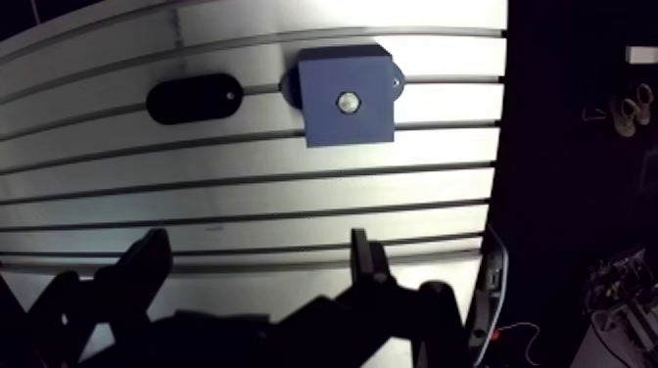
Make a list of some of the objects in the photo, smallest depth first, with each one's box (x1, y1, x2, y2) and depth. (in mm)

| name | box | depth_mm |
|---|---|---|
| blue box | [299, 45, 396, 147] | 281 |
| black oval plate | [146, 73, 244, 125] | 349 |
| shoe | [608, 96, 640, 138] | 1228 |

